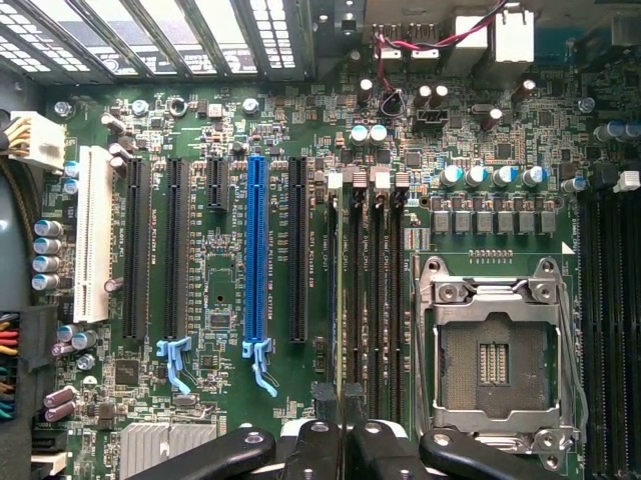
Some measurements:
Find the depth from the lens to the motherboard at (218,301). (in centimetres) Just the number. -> 20.0
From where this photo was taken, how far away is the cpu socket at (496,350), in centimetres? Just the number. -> 19.2
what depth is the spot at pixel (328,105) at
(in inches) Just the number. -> 8.0
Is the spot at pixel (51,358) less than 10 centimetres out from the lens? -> no
